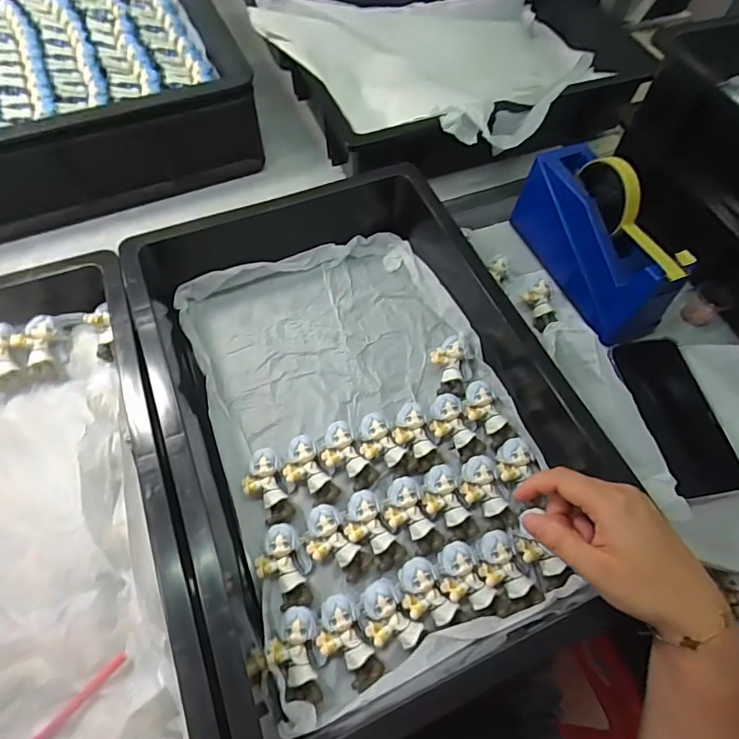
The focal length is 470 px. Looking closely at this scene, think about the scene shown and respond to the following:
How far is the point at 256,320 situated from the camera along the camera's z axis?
19.89 inches

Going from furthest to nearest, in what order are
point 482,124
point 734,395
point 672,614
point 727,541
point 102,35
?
point 102,35
point 482,124
point 734,395
point 727,541
point 672,614

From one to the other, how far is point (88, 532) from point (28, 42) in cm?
62.2

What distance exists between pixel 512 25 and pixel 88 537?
2.788 ft

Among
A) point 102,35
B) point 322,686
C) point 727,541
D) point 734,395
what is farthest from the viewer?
point 102,35

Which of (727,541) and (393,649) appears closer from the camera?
(393,649)

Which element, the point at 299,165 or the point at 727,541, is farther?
the point at 299,165

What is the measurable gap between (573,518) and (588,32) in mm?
679

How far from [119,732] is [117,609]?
0.075 metres

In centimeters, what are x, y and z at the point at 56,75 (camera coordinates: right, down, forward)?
(-37.2, -34.9, 56.4)

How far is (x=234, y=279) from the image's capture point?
506mm

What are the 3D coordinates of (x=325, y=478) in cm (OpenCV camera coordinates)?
(-3.8, 9.4, 40.6)

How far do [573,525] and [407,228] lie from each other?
1.158ft

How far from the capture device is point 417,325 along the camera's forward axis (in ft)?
1.668

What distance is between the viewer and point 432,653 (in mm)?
342

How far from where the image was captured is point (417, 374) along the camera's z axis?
0.481m

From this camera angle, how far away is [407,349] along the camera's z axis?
1.616 ft

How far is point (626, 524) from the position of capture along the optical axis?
283 millimetres

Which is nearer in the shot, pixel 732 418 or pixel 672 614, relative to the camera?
pixel 672 614

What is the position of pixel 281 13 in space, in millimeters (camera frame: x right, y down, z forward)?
(-110, -445, 594)

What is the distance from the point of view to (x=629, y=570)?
0.893ft

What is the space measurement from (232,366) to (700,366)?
0.471 meters

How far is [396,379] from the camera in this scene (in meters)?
0.478
